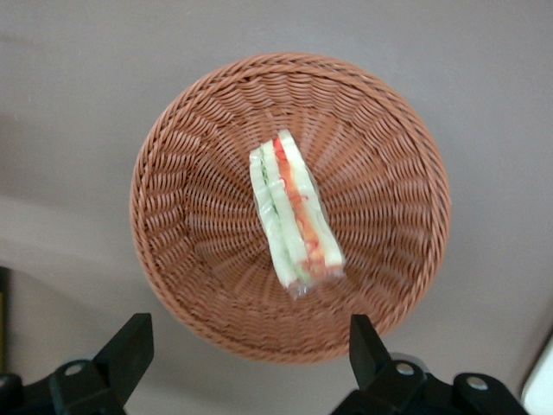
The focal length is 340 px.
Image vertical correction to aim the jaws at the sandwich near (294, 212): Up.
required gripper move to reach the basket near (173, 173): 9.2 cm left, 6.2 cm up, 18.3 cm forward.
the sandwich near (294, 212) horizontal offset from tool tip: 2.4 cm right.
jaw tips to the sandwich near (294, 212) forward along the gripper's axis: 10.1 cm.
